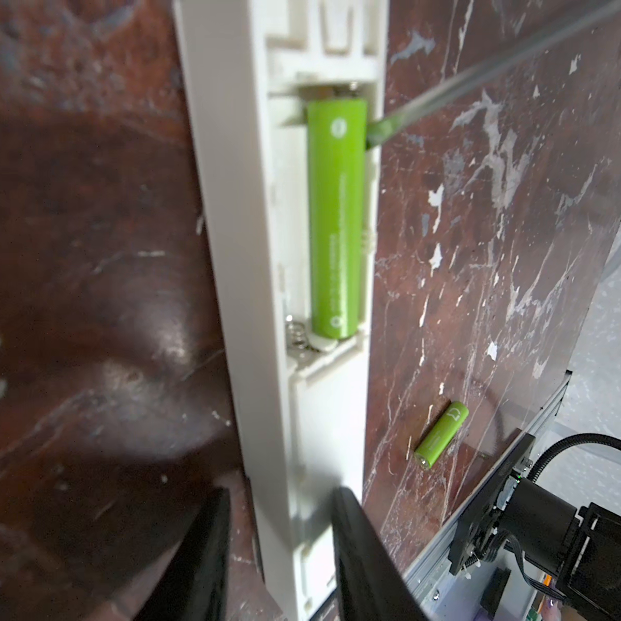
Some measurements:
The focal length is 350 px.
Operator: Which direction, right or left, is a sideways-moving arm going if it passes over the loose battery at (442, 433) before the white remote?
Robot: left
Operator: Which side edge of the image is the white remote not nearer to than the loose battery at (442, 433), right or left?
Robot: right
Operator: Would a stick that only spans the distance from the camera to the white remote be long enough to touch the loose battery at (442, 433) from the camera?
Robot: no
Operator: Dragging both straight at the camera, does the loose battery at (442, 433) reach it before the white remote?
Robot: no
